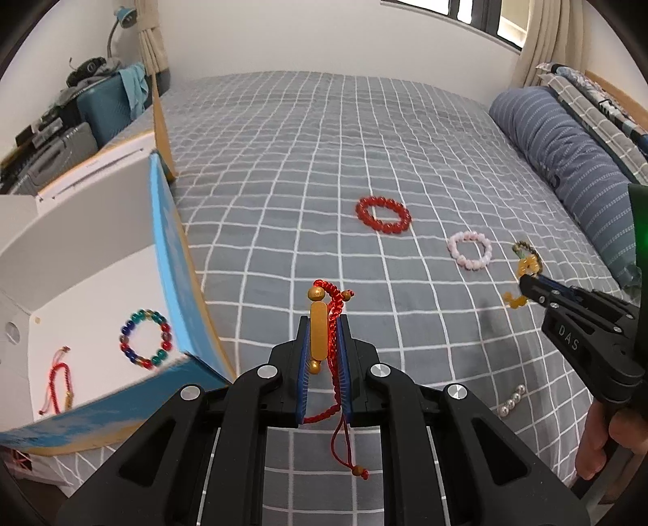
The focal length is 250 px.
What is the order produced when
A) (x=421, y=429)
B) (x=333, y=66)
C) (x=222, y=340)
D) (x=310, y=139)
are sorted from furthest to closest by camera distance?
(x=333, y=66)
(x=310, y=139)
(x=222, y=340)
(x=421, y=429)

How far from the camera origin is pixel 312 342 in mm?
108

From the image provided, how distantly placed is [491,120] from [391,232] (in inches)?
36.48

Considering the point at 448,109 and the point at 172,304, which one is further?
the point at 448,109

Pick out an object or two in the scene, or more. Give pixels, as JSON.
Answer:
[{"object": "open box", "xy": [80, 307]}, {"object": "multicoloured bead bracelet", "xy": [145, 340]}]

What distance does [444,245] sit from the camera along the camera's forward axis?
0.300 metres

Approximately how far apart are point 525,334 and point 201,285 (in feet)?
1.250

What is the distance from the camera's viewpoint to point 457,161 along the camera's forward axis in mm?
495

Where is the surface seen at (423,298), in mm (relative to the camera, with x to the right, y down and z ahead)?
(105, 34, 243)

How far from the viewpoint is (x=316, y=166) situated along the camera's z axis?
0.413m

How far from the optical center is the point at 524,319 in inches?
9.01

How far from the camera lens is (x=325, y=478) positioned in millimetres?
140

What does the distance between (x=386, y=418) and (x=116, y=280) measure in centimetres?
32.7

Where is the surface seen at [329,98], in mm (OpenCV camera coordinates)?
(22, -558, 693)

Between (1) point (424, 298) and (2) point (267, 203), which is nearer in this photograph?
(1) point (424, 298)

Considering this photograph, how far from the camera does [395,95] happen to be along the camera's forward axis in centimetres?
72.2

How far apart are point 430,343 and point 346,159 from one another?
1.183 ft

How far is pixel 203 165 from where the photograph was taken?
415 millimetres
